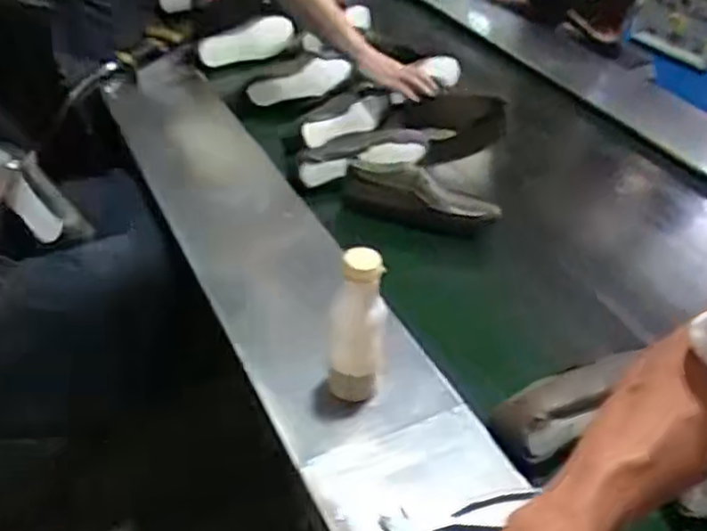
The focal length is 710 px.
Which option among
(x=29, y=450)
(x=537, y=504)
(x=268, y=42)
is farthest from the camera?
(x=268, y=42)

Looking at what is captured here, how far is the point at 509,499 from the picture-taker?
764mm

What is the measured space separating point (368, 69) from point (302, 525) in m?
0.969

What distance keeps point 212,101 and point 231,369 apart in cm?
68.5

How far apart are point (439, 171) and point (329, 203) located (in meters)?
0.365

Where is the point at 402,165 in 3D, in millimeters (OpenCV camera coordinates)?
(88, -179, 1260)

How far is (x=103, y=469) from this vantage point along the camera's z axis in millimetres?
1181

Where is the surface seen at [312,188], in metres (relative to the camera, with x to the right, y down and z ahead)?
(-0.071, -0.135, 1.235)

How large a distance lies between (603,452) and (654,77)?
100.36 inches

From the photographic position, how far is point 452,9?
89.64 inches

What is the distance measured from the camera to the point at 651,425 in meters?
0.440

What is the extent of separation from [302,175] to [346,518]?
25.78 inches

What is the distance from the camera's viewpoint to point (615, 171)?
1.852m

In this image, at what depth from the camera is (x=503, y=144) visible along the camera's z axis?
5.370 ft

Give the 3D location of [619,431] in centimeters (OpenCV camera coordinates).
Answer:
(16.7, 10.4, 44.2)

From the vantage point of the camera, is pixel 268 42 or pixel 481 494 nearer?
pixel 481 494

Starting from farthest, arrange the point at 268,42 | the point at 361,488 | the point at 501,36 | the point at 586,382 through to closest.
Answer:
the point at 501,36
the point at 268,42
the point at 586,382
the point at 361,488

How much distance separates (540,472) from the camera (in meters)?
0.800

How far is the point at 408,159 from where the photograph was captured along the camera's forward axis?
1.283 meters

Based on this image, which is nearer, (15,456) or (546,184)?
(15,456)

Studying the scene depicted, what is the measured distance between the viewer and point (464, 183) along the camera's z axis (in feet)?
5.182

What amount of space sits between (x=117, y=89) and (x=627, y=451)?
1.321m

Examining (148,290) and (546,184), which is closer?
(148,290)
